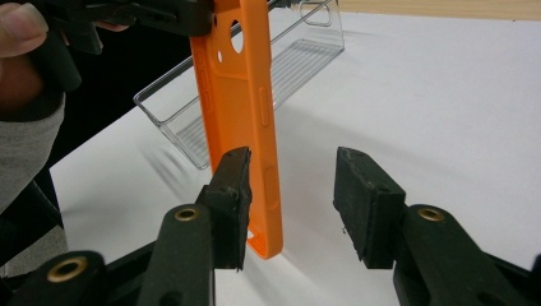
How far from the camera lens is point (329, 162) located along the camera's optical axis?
25.1 cm

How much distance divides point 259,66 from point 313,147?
0.150m

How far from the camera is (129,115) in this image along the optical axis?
459 millimetres

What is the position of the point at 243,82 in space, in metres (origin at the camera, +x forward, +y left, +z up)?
(0.155, 0.015, 0.039)

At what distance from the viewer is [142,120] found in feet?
1.411

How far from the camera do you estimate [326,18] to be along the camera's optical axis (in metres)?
0.363

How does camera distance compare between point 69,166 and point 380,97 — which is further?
point 69,166

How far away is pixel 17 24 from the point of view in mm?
129

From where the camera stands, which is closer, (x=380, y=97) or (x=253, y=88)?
(x=253, y=88)

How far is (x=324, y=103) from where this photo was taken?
1.014 feet

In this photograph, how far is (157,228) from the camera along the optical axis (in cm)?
26.9

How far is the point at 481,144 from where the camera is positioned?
0.212 metres

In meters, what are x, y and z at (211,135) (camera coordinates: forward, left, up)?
(0.197, 0.042, 0.012)

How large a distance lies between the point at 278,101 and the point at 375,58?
128 millimetres

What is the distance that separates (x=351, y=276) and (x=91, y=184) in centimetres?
34.1

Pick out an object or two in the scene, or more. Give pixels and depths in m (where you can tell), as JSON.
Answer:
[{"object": "clear tray", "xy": [274, 77]}, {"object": "case", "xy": [239, 96], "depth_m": 0.162}]

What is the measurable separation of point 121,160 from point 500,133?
1.356 ft

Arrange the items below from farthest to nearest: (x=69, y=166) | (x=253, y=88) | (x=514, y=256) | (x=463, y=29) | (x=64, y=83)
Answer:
1. (x=69, y=166)
2. (x=463, y=29)
3. (x=64, y=83)
4. (x=514, y=256)
5. (x=253, y=88)
